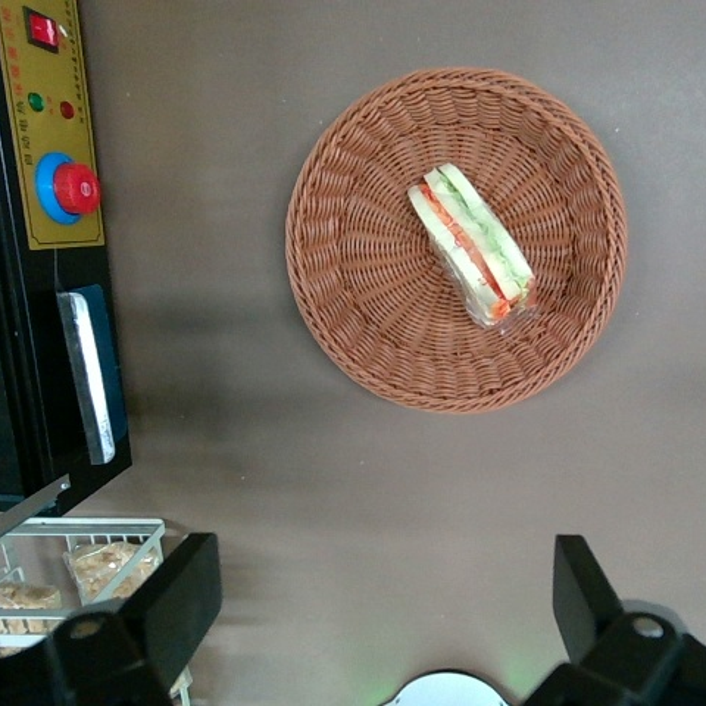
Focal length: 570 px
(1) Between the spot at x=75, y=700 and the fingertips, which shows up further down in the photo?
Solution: The spot at x=75, y=700.
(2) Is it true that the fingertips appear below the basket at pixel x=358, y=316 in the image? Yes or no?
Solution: Yes.
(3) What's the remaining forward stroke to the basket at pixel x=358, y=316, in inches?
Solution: 15.7 in.
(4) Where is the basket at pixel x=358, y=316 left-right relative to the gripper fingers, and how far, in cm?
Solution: Left by 5.8 cm.
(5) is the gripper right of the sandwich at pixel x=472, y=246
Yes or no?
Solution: No.
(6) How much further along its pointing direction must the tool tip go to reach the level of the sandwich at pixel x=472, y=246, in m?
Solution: 0.306 m.
